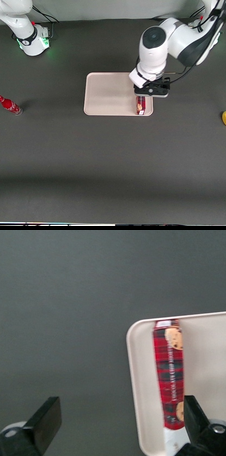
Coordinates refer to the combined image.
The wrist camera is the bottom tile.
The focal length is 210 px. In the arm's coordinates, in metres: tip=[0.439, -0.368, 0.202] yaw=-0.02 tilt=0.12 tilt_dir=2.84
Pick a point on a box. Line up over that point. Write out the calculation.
Box: at (170, 370)
Spot straight below the gripper: (141, 344)
Gap right in the picture: about 0.043 m
Gap up in the picture: about -0.011 m
Picture right, in the arm's axes = (cos(yaw), sin(yaw)) = (cos(-0.02), sin(-0.02)) = (1.000, -0.020)
Picture up, in the arm's axes = (-sin(yaw), cos(yaw)) = (0.020, 1.000)
Move = gap right * picture right + gap up * picture up = 0.043 * (1.000, -0.020) + (-0.011) * (0.020, 1.000) = (0.043, -0.012) m
Goal = tip + move = (0.439, -0.368) + (0.043, -0.012) = (0.482, -0.380) m
Length of the move = sqrt(0.043^2 + (-0.012)^2) = 0.045 m
Lined up before moving (within 0.02 m)? 0.045 >= 0.02, so no
